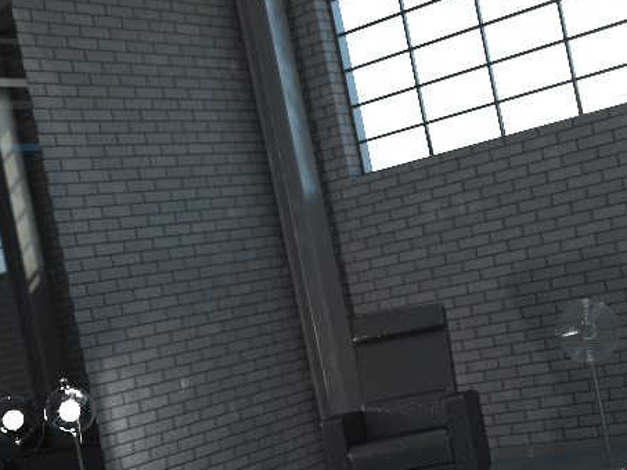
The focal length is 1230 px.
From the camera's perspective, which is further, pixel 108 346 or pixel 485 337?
pixel 485 337

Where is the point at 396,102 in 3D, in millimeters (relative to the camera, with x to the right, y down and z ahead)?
(561, -886, 8301)

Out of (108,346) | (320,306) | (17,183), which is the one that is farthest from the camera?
(320,306)

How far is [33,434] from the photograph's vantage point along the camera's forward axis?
632 centimetres

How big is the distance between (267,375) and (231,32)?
7.69 feet

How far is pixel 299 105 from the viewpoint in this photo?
8.35 meters

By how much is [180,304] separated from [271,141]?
1452mm

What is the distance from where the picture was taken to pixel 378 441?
620cm

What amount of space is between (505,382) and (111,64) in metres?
3.13

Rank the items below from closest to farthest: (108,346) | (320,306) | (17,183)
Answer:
1. (17,183)
2. (108,346)
3. (320,306)

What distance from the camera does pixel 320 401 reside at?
27.1 ft

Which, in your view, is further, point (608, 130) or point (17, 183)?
point (608, 130)

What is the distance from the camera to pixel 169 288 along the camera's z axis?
7.50 metres

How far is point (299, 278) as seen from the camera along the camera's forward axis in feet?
27.3

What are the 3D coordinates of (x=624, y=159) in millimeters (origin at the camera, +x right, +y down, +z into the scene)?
(1822, -441, 7141)

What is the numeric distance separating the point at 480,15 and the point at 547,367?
7.45 ft

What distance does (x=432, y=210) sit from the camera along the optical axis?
796 cm

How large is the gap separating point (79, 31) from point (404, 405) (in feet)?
9.55

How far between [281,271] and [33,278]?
223 cm

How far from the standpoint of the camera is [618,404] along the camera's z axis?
727 cm

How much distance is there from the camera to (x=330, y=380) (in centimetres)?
830

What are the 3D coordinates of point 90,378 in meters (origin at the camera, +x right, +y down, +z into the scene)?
(-1.24, 0.80, 6.88)

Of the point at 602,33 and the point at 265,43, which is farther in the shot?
the point at 265,43
